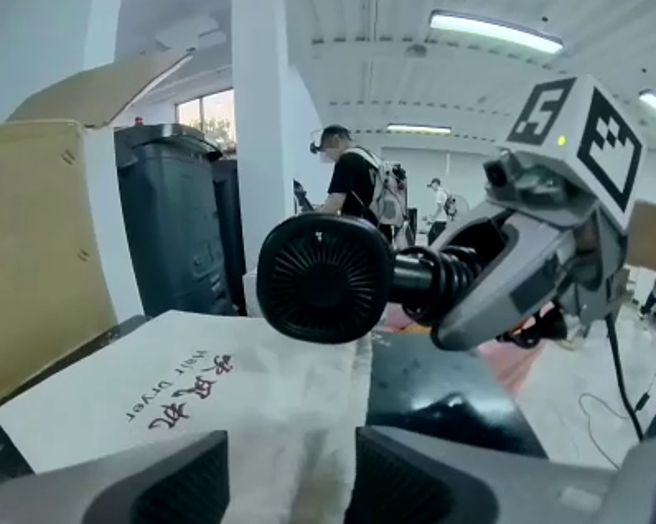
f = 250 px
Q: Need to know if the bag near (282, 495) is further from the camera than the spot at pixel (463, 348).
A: No
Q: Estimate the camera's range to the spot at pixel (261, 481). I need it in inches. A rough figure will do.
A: 4 inches
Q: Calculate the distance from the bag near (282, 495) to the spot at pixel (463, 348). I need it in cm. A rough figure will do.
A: 13 centimetres
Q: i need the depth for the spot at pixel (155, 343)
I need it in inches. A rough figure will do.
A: 9 inches
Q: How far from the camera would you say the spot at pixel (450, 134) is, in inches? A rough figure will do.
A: 172 inches
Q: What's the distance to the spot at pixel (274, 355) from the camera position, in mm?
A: 217 millimetres
